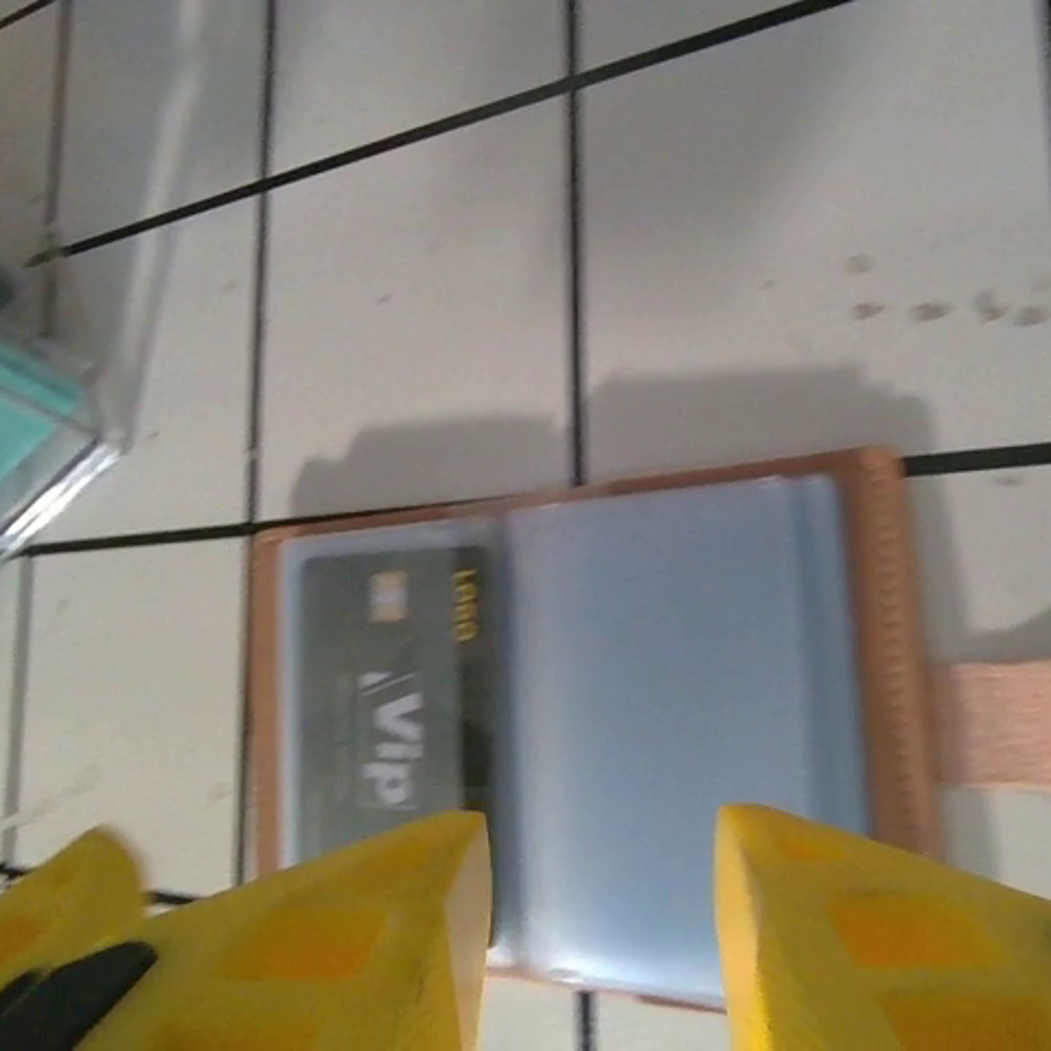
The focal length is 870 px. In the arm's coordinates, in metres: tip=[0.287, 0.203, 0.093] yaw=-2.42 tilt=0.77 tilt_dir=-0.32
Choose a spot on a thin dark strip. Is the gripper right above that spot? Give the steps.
Thin dark strip: pixel (723, 33)
Going straight down, the gripper lands at: (776, 783)
Offset right in the picture ~ -0.002 m
Offset up in the picture ~ 0.159 m
Picture right, in the arm's axes = (cos(yaw), sin(yaw)) = (cos(-2.42), sin(-2.42)) = (-0.751, -0.661)
Picture up, in the arm's axes = (-sin(yaw), cos(yaw)) = (0.661, -0.751)
Move = offset right * picture right + offset up * picture up = -0.002 * (-0.751, -0.661) + 0.159 * (0.661, -0.751) = (0.107, -0.118) m
Target = tip + move = (0.287, 0.203) + (0.107, -0.118) = (0.394, 0.085) m
Length of the move = sqrt(0.107**2 + (-0.118)**2) = 0.159 m
Lined up (within 0.02 m)? 0.159 >= 0.02, so no
